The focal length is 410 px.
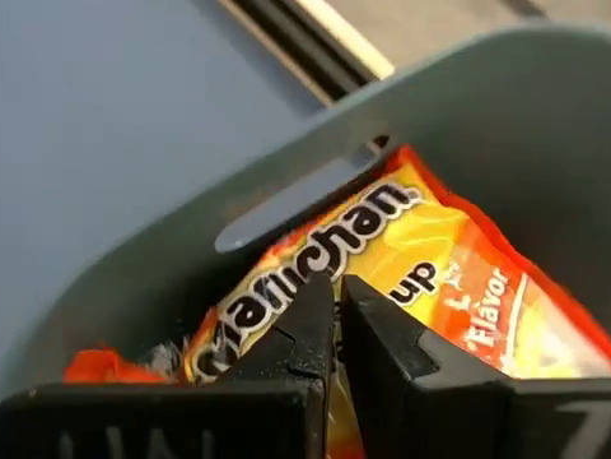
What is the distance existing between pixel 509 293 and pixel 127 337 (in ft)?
0.349

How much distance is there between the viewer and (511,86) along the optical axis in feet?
0.408

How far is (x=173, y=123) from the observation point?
8.81 inches

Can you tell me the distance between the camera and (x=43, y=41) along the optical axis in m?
0.231

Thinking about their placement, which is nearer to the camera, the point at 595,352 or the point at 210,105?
the point at 595,352

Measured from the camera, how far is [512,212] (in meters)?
0.167

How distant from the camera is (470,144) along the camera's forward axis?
0.145 m

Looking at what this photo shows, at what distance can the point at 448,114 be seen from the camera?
13.0 centimetres

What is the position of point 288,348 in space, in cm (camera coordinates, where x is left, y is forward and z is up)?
(0.3, 6.8, -1.9)

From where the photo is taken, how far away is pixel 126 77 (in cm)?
22.8

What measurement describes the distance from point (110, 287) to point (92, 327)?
0.035 feet

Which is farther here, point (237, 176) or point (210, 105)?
point (210, 105)

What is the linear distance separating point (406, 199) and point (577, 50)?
6.1cm

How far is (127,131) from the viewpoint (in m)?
0.221

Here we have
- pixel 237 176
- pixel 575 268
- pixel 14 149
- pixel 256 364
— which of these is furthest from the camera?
pixel 14 149

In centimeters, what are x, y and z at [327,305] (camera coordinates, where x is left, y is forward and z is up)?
(-0.5, 8.7, -1.6)

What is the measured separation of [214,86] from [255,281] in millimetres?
156
